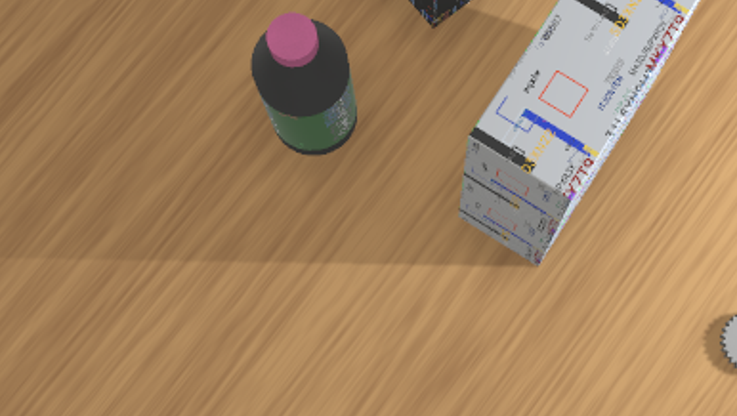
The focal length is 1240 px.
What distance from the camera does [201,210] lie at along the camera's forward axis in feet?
2.90

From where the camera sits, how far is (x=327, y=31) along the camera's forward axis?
2.567ft

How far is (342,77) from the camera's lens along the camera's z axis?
78.3 centimetres

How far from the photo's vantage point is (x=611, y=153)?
88.0 centimetres

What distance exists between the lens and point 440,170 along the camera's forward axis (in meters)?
0.88

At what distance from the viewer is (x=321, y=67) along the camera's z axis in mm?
765

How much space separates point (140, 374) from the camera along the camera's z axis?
2.825ft

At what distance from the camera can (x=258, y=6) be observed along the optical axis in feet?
3.01
